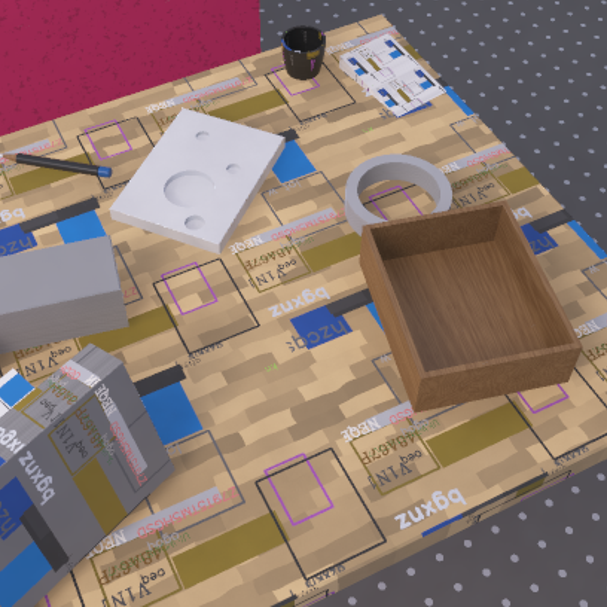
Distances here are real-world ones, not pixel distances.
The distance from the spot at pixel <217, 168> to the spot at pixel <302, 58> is 165 mm.
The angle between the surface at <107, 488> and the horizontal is 71°.
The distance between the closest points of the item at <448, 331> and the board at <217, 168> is 119 mm.
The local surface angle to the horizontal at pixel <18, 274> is 0°.
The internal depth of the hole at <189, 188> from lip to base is 7 mm.
